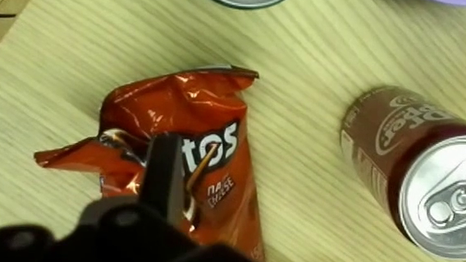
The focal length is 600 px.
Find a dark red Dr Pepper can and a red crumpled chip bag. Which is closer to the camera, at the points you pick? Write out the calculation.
Dark red Dr Pepper can: pixel (394, 135), depth ≈ 26.7 cm
Red crumpled chip bag: pixel (226, 201), depth ≈ 30.8 cm
Compare the depths: 26.7 < 30.8
Closer: dark red Dr Pepper can
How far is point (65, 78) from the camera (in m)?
0.332
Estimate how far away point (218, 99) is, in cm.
30.1
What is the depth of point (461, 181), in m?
0.244
